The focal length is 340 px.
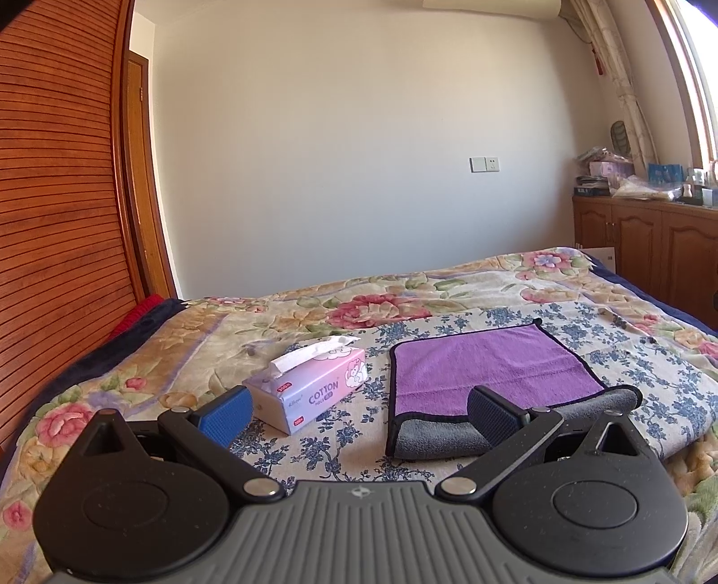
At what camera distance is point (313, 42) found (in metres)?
1.43

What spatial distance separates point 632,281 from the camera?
124.8 centimetres

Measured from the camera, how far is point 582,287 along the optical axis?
790 mm

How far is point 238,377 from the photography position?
1.961 ft

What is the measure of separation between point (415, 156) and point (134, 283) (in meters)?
1.47

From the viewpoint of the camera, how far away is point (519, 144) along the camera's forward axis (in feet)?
5.25

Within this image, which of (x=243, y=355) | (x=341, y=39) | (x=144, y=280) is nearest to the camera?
(x=243, y=355)

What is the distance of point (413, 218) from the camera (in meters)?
1.76

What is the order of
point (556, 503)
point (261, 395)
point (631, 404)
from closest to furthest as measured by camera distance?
1. point (556, 503)
2. point (631, 404)
3. point (261, 395)

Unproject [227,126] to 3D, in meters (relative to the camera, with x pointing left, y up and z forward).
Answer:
(0.769, 1.053, 1.588)

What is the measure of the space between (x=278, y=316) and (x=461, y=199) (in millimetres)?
1281

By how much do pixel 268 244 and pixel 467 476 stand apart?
1.88 metres

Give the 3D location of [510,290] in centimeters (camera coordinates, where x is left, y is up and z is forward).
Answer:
(-40.2, 5.5, 85.0)

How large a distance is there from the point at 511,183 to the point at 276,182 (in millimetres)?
1327

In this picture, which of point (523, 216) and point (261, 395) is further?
point (523, 216)

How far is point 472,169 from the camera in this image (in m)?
1.66

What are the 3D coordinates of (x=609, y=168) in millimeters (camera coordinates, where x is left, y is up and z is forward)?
(-1351, 778, 1334)

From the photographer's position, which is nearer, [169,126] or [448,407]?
[448,407]

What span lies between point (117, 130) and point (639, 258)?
2.15m

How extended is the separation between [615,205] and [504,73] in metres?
0.98

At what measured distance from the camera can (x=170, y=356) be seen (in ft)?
2.12

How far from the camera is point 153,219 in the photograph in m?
1.64

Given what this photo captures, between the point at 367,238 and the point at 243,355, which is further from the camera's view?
the point at 367,238
